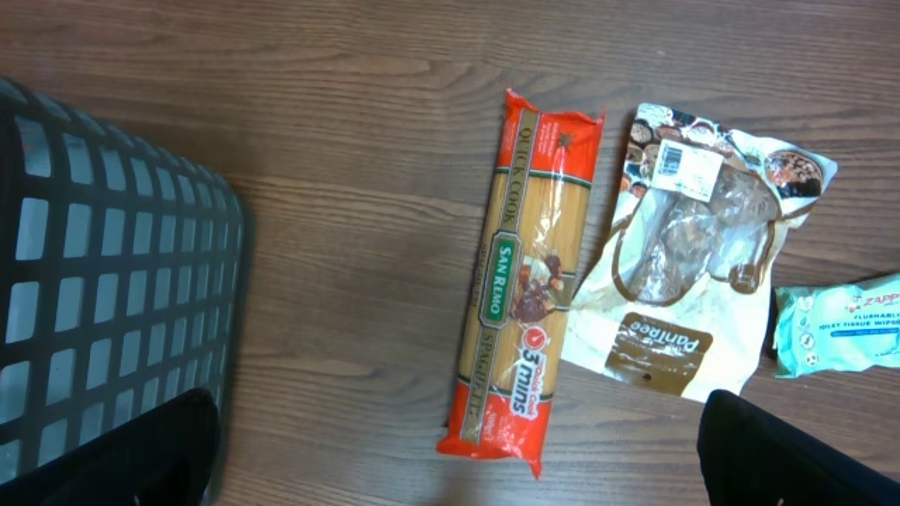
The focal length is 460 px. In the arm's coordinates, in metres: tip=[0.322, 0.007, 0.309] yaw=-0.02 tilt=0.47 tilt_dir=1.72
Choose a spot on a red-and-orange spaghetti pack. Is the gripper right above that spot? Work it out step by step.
Red-and-orange spaghetti pack: at (523, 286)
Spot straight below the gripper: (480, 296)
Offset right in the picture ≈ 0.035 m
Offset up in the picture ≈ 0.010 m
Picture right, in the arm's axes = (cos(yaw), sin(yaw)) = (cos(-0.02), sin(-0.02)) = (1.000, -0.020)
Picture up, in the arm's axes = (-sin(yaw), cos(yaw)) = (0.020, 1.000)
Move = offset right × picture right + offset up × picture up = 0.035 × (1.000, -0.020) + 0.010 × (0.020, 1.000) = (0.035, 0.009) m
Target = tip + move = (0.322, 0.007) + (0.035, 0.009) = (0.357, 0.016) m
Length of the move = √(0.035² + 0.009²) = 0.036 m
Lined up (within 0.02 m)? 0.036 ≥ 0.02, so no
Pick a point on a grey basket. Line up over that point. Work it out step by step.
Grey basket: at (123, 219)
Spot straight below the gripper: (480, 296)
Offset right in the picture ≈ -0.188 m
Offset up in the picture ≈ 0.050 m
Picture right, in the arm's axes = (cos(yaw), sin(yaw)) = (cos(-0.02), sin(-0.02)) = (1.000, -0.020)
Picture up, in the arm's axes = (-sin(yaw), cos(yaw)) = (0.020, 1.000)
Move = offset right × picture right + offset up × picture up = -0.188 × (1.000, -0.020) + 0.050 × (0.020, 1.000) = (-0.187, 0.054) m
Target = tip + move = (0.322, 0.007) + (-0.187, 0.054) = (0.135, 0.061) m
Length of the move = √((-0.187)² + 0.054²) = 0.195 m
Lined up already (within 0.02 m)? 0.195 ≥ 0.02, so no
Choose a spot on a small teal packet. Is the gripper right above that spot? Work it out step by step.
Small teal packet: at (838, 321)
Spot straight below the gripper: (480, 296)
Offset right in the picture ≈ 0.281 m
Offset up in the picture ≈ -0.015 m
Picture right, in the arm's axes = (cos(yaw), sin(yaw)) = (cos(-0.02), sin(-0.02)) = (1.000, -0.020)
Picture up, in the arm's axes = (-sin(yaw), cos(yaw)) = (0.020, 1.000)
Move = offset right × picture right + offset up × picture up = 0.281 × (1.000, -0.020) + (-0.015) × (0.020, 1.000) = (0.281, -0.021) m
Target = tip + move = (0.322, 0.007) + (0.281, -0.021) = (0.603, -0.014) m
Length of the move = √(0.281² + (-0.021)²) = 0.282 m
Lined up (within 0.02 m)? 0.282 ≥ 0.02, so no
